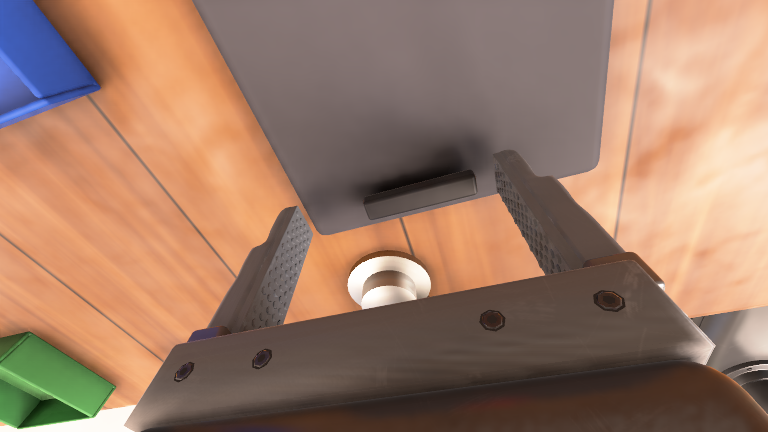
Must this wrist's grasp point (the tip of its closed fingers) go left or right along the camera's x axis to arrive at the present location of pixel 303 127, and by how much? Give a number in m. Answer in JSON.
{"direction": "left", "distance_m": 0.044}

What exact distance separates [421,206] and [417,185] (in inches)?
0.43

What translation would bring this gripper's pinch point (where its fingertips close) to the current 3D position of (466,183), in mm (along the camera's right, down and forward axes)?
(34, -6, -7)

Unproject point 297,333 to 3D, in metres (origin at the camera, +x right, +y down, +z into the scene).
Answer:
(-0.020, 0.027, 0.071)

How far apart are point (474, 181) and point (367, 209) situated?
54 mm

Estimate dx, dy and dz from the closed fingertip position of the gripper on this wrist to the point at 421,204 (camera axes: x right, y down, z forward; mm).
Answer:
(13, 4, 0)

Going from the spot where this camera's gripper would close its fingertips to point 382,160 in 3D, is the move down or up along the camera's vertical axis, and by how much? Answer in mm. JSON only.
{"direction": "up", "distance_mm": 19}

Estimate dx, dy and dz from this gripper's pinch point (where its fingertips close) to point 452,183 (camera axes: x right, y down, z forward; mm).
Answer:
(27, -6, -7)

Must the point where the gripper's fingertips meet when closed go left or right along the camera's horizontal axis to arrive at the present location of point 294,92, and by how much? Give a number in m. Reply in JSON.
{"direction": "left", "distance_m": 0.046}

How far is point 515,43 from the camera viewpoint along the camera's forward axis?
126 mm

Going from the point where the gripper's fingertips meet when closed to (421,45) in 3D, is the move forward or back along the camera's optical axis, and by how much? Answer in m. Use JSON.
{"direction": "back", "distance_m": 0.028}

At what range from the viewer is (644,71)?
145 mm

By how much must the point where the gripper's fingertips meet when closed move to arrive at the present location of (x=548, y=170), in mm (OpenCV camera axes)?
(79, -14, 4)

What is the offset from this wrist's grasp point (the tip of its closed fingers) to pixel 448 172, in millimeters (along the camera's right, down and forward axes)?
(28, -13, 5)

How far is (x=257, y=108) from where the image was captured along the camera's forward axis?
0.142 m

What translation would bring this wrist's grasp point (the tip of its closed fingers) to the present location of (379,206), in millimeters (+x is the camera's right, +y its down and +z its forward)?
(-8, 5, 1)

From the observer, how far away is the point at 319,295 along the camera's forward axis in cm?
23.7

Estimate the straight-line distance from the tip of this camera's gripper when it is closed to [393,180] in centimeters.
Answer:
1.2

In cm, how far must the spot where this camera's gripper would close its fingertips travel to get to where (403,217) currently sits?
4.2

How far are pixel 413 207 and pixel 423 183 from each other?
1.3cm
